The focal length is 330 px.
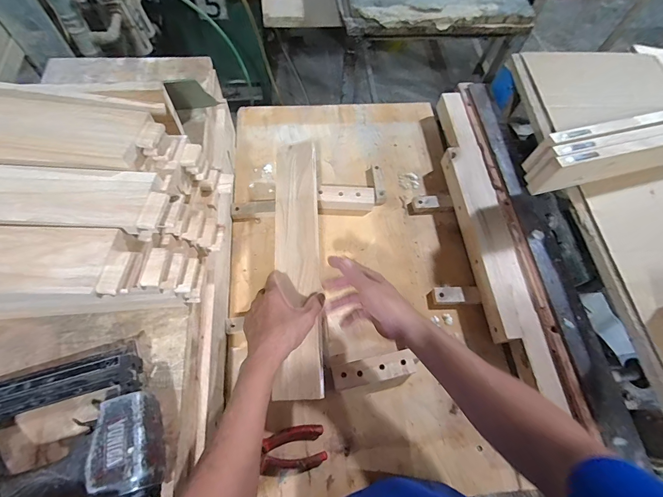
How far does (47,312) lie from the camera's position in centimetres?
43.2

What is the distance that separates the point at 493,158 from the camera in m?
0.69

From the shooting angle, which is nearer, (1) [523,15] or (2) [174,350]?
(2) [174,350]

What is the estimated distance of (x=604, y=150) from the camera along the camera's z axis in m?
0.51

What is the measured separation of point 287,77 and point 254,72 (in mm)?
360

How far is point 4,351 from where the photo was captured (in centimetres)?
41.7

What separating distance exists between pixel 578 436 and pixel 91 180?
1.989 feet

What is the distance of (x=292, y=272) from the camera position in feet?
1.84

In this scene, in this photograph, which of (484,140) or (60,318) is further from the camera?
(484,140)

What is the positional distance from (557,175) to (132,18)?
1.20 meters

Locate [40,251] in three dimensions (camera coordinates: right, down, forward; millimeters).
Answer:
(-297, 3, 336)

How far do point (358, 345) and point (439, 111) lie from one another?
580 millimetres

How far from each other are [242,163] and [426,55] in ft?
6.46

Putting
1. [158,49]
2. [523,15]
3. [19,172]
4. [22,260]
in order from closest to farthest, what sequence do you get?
[22,260] < [19,172] < [523,15] < [158,49]

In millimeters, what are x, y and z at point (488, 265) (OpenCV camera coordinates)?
(288, 31, 600)

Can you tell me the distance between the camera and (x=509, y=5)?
0.98m

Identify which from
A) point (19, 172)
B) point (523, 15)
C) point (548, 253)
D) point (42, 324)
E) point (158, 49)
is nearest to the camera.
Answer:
point (19, 172)

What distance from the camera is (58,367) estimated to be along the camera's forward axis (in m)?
0.39

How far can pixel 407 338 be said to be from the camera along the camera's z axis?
1.464 feet

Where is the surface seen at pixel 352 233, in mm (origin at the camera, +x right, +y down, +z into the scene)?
(43, -31, 687)

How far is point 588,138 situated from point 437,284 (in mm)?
342

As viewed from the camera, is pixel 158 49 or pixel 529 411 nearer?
pixel 529 411

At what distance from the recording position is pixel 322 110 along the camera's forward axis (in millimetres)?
820
